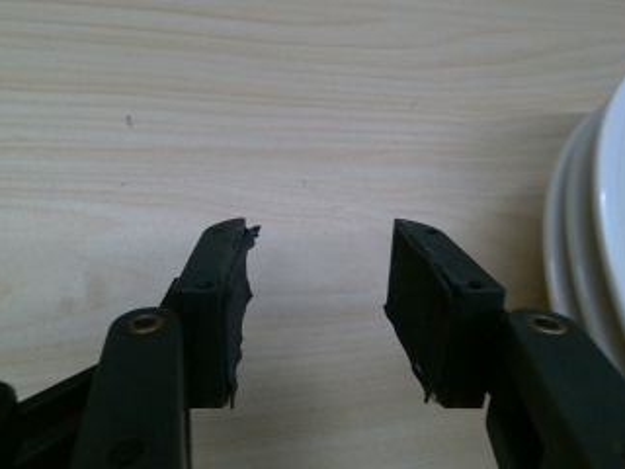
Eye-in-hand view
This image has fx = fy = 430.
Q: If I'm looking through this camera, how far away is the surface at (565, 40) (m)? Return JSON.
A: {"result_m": 0.25}
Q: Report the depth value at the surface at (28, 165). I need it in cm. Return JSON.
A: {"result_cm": 14}
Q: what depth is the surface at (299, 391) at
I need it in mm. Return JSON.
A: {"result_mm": 127}
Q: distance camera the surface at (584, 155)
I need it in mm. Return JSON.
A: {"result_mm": 135}
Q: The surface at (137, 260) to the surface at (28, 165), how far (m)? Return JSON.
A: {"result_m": 0.05}
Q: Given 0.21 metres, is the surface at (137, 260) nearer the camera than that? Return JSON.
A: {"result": true}
